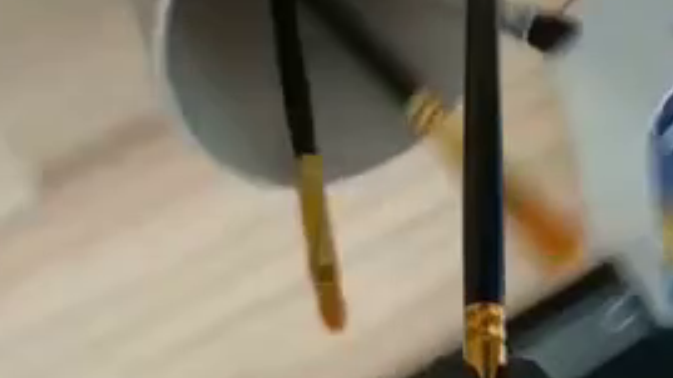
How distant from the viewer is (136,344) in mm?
388

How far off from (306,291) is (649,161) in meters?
0.181

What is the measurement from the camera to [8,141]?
30.4 cm

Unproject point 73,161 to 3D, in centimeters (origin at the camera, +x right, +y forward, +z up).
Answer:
(-9.8, 32.0, 0.9)

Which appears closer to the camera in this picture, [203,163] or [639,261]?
[203,163]

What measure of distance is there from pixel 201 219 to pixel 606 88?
0.186 m

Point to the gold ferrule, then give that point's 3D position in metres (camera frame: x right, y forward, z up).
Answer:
[481, 344], at (0.019, 0.101, -0.020)

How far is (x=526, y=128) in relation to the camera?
41.8cm

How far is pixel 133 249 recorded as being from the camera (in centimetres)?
35.5

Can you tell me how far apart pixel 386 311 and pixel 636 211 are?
0.150 metres

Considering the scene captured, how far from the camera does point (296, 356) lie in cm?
44.8

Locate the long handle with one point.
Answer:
(476, 86)

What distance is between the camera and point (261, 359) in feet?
1.426

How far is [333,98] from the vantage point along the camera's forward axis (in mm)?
220

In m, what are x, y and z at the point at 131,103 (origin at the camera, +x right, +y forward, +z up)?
(-0.075, 0.317, 0.031)

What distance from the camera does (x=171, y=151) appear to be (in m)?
0.336

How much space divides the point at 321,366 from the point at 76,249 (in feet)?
0.568

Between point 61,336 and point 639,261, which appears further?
point 639,261
